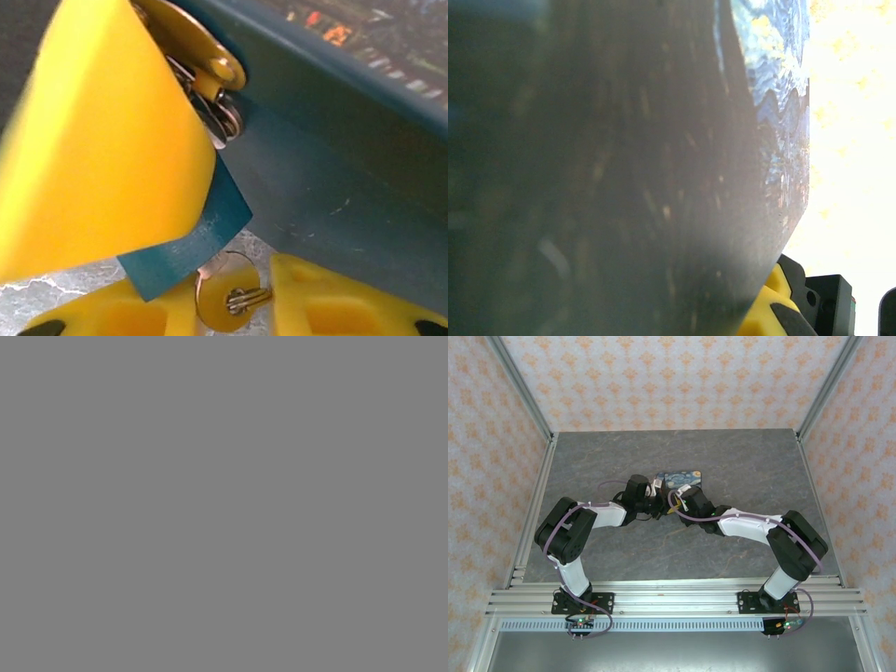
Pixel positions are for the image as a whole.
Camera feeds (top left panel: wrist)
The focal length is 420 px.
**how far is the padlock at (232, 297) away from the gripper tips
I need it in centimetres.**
1.6

